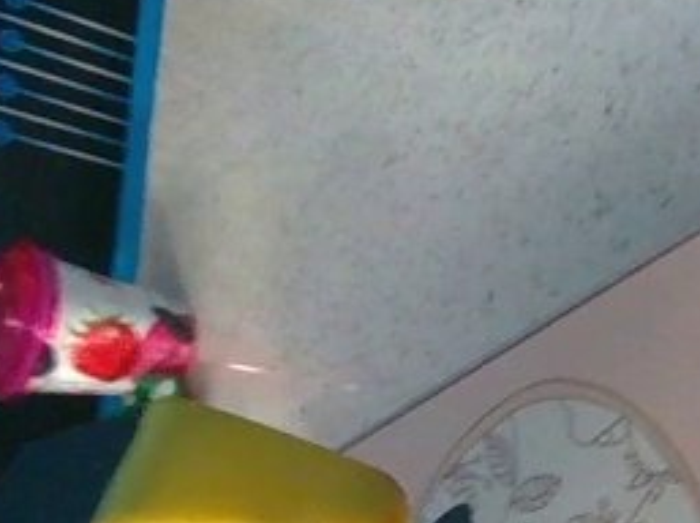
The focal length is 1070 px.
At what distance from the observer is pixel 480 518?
0.27 m

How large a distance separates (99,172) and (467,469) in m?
0.65

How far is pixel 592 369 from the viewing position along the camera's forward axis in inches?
9.62

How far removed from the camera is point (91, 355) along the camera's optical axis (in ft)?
2.04

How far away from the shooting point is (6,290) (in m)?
0.63

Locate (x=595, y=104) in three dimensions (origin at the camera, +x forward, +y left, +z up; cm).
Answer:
(39.8, -9.1, 5.7)

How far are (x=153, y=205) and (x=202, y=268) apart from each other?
0.12 metres

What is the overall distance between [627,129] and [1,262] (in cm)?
40.7

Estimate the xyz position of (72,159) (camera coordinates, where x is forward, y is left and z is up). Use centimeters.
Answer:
(85.8, 21.2, 7.5)

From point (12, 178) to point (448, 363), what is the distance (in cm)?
49.5

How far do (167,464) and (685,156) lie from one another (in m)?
0.26

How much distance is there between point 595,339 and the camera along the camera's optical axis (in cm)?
24.6

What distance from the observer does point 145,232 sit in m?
0.78

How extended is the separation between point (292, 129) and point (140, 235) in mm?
219

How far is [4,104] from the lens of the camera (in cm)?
83.9

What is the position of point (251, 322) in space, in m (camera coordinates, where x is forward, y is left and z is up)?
(0.604, 0.054, -0.035)

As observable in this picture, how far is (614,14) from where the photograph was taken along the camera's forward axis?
40.1cm

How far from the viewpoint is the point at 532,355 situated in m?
0.26
